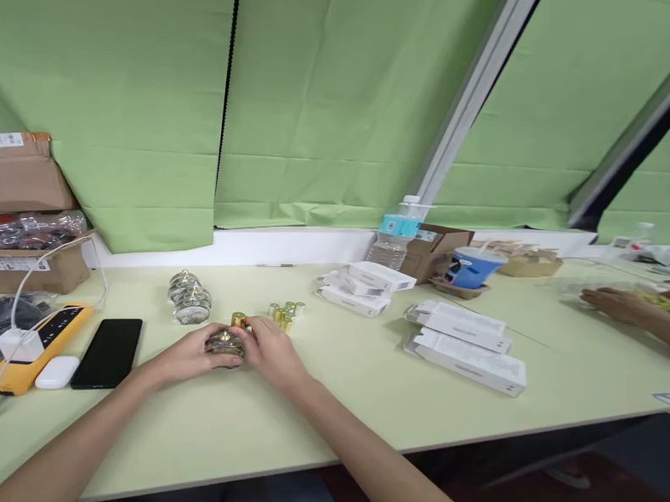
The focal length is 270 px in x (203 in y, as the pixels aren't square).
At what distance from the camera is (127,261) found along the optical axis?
578mm

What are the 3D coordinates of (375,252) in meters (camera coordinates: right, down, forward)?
(0.101, 0.005, 0.911)

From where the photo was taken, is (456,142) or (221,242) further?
(456,142)

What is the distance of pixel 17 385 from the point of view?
0.22 meters

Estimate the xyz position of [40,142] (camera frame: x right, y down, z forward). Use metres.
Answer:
(-0.558, -0.298, 0.336)

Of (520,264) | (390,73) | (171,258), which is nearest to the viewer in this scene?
(171,258)

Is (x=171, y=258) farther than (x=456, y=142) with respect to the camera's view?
No

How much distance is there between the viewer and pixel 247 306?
580 millimetres

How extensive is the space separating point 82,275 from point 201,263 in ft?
1.06

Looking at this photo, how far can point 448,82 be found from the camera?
904 millimetres

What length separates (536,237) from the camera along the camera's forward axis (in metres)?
1.38

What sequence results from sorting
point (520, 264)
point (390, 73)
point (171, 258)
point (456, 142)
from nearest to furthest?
1. point (171, 258)
2. point (390, 73)
3. point (456, 142)
4. point (520, 264)

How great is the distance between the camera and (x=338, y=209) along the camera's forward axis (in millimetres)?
1007

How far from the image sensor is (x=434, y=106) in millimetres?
942

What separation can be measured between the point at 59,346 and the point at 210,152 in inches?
24.97

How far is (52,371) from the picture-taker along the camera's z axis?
0.853 ft

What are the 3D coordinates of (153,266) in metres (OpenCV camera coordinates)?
(-0.472, 0.066, 0.628)

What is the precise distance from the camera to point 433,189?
1.09m

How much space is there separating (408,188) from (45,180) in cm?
108.4

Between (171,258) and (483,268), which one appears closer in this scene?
(171,258)

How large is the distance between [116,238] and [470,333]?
2.515 ft

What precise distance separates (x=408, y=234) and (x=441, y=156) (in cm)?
38.0

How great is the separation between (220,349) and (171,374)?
3.68 inches
